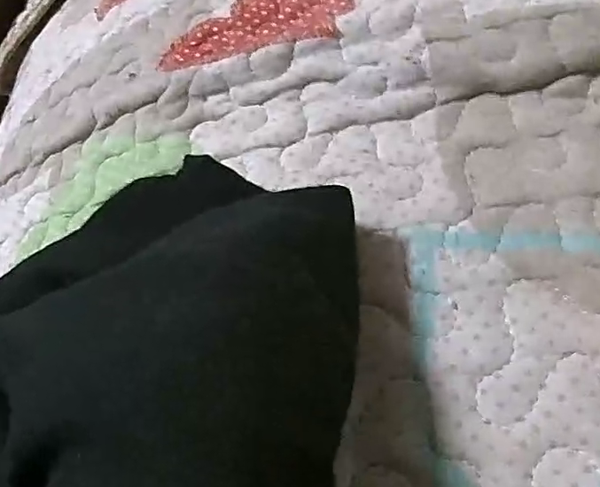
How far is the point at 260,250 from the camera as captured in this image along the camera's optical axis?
0.400 feet

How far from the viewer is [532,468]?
11.7cm

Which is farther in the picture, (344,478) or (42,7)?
(42,7)

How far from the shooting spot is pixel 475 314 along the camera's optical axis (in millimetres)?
142

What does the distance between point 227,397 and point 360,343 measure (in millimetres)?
58

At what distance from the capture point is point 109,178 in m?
0.217

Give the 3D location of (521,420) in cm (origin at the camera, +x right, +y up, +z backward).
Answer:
(5.7, -4.0, -12.4)

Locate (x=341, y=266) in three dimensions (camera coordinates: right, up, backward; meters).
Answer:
(0.010, -0.005, -0.134)

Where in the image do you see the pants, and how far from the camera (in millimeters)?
(170,424), 95 millimeters

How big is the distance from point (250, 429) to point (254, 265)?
0.119 ft

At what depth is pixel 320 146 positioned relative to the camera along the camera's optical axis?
0.187 m

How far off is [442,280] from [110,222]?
100 mm

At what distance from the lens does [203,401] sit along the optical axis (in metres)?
0.098

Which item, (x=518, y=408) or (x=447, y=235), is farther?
(x=447, y=235)

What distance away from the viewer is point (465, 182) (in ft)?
0.531

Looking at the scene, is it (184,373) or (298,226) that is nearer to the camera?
(184,373)

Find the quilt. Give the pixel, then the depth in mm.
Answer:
(568,125), 158 mm

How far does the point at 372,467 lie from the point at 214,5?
0.725 ft

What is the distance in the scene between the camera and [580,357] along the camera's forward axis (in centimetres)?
12.6
